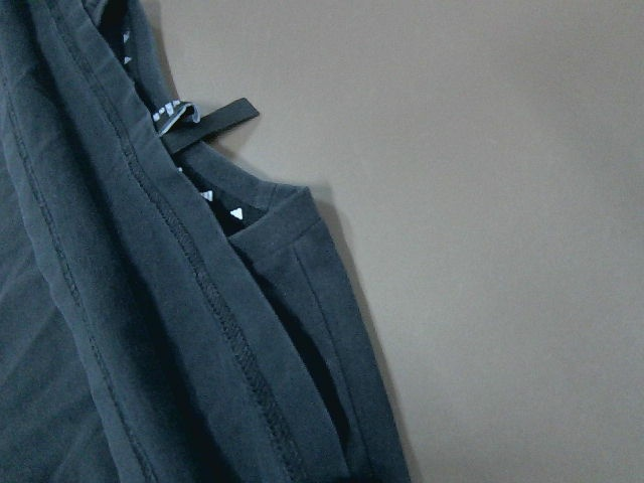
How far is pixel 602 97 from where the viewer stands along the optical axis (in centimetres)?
18.6

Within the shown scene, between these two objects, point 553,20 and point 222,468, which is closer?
point 222,468

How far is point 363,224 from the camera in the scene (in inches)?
7.79

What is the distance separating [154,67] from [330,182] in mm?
126

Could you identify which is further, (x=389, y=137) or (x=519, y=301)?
(x=389, y=137)

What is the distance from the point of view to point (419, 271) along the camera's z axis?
0.600 ft

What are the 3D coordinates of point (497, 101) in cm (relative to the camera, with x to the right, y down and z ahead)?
(7.5, -6.0, 20.0)

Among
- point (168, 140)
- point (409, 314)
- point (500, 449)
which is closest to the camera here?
point (500, 449)

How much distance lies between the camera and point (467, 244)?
0.181m

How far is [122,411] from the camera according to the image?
17.9 centimetres

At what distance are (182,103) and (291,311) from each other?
0.403 ft

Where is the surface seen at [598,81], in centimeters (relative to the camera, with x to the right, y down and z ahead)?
(11.2, -6.5, 18.9)

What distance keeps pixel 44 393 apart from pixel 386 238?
0.160m

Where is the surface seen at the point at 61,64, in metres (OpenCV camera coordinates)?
(-0.149, -0.100, 0.265)

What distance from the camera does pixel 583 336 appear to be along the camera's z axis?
0.157 metres

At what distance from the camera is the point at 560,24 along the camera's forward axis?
0.204 m

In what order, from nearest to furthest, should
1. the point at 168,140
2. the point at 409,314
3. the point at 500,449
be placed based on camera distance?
the point at 500,449 < the point at 409,314 < the point at 168,140

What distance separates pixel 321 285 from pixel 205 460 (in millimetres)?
76

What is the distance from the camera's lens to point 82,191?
0.228m

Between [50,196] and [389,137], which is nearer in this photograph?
[389,137]

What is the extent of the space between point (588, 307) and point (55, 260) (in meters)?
0.225

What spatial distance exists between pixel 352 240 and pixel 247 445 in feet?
0.290

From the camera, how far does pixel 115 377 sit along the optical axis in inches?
7.26
